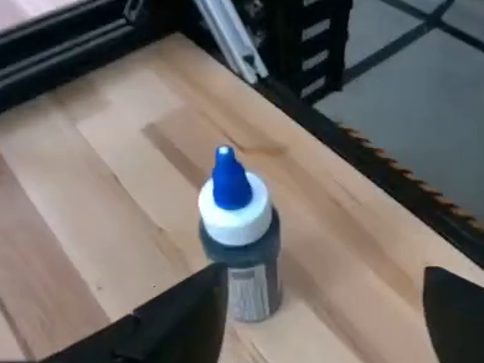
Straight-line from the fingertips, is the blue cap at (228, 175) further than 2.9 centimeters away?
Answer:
Yep.
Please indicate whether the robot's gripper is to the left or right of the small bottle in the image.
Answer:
Right.
